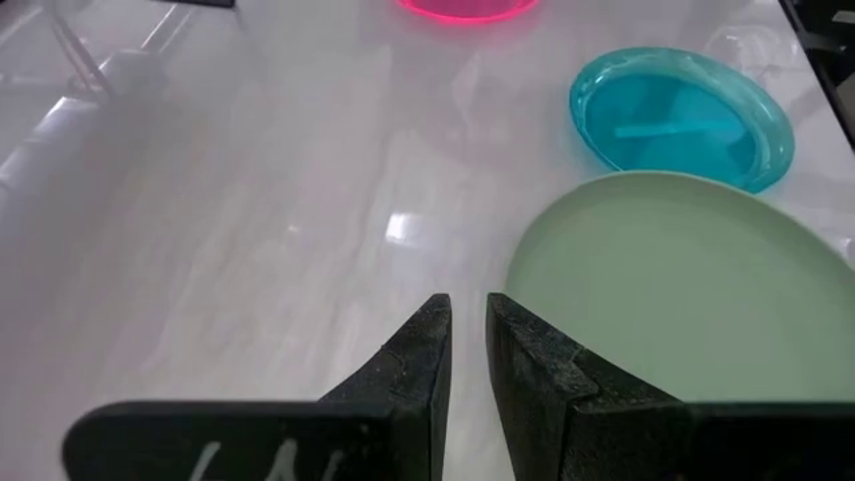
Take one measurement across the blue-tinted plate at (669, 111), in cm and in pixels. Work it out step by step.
Physical span ≈ 15.8 cm
Edge pixels: (571, 96), (792, 134)
Span in the image = sqrt((792 - 571)^2 + (134 - 96)^2) = 224 px
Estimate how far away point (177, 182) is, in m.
0.289
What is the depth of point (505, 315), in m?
0.090
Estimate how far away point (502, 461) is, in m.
0.209
